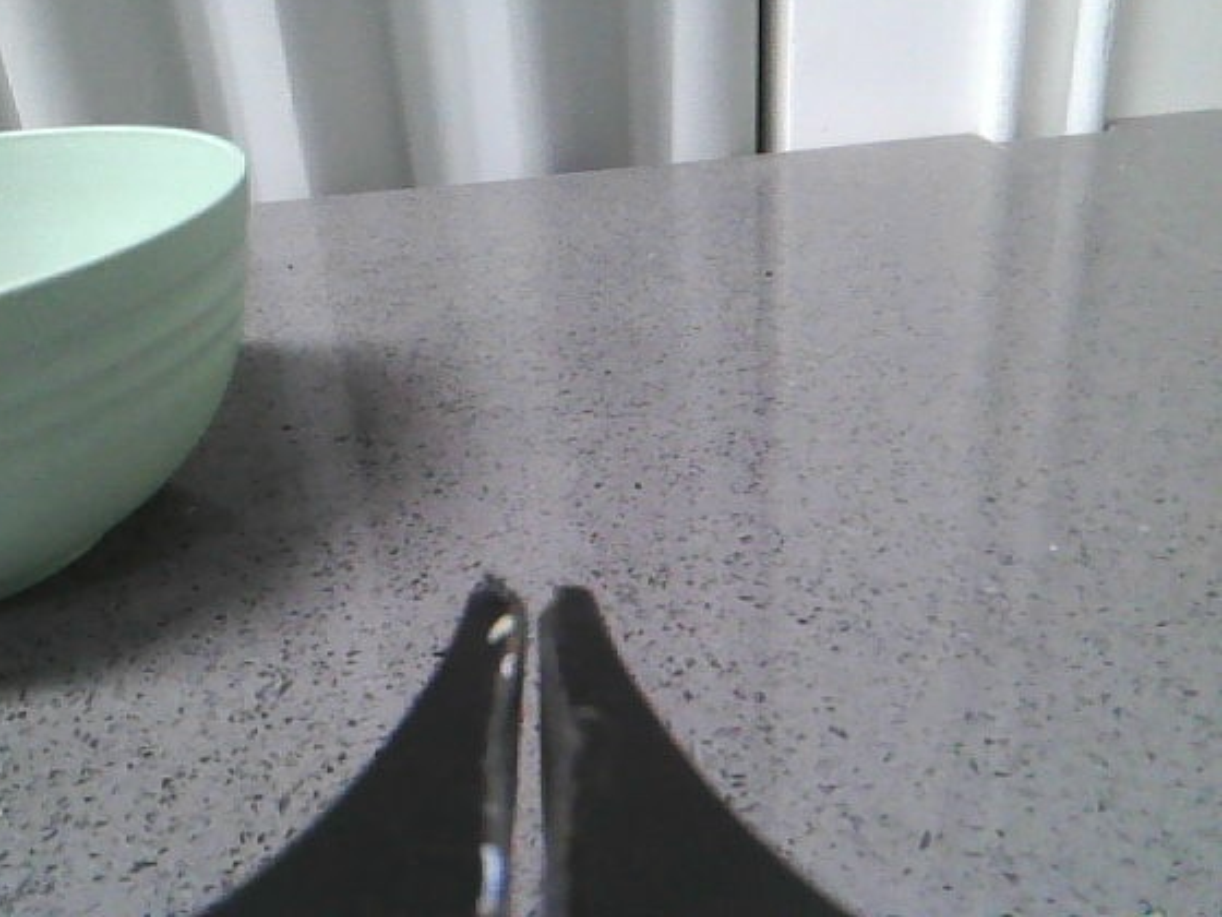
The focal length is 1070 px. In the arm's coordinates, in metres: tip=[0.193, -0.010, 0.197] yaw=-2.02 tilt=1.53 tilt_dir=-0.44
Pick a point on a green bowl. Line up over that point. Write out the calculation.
Green bowl: at (36, 284)
Where the gripper would land: below the picture
Offset right in the picture ≈ -0.096 m
Offset up in the picture ≈ 0.110 m
Picture right, in the arm's axes = (cos(yaw), sin(yaw)) = (cos(-2.02), sin(-2.02)) = (-0.434, -0.901)
Picture up, in the arm's axes = (-sin(yaw), cos(yaw)) = (0.901, -0.434)
Move = offset right × picture right + offset up × picture up = -0.096 × (-0.434, -0.901) + 0.110 × (0.901, -0.434) = (0.141, 0.039) m
Goal = tip + move = (0.193, -0.010) + (0.141, 0.039) = (0.334, 0.029) m
Length of the move = √(0.141² + 0.039²) = 0.146 m
Lined up before the move (within 0.02 m)? 0.146 ≥ 0.02, so no
